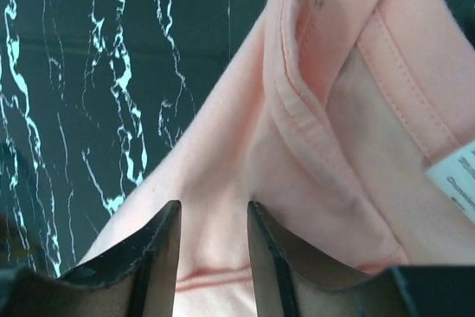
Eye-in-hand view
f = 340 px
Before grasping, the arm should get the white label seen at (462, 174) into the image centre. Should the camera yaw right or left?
right
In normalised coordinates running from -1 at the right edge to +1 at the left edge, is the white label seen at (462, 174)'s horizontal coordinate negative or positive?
negative
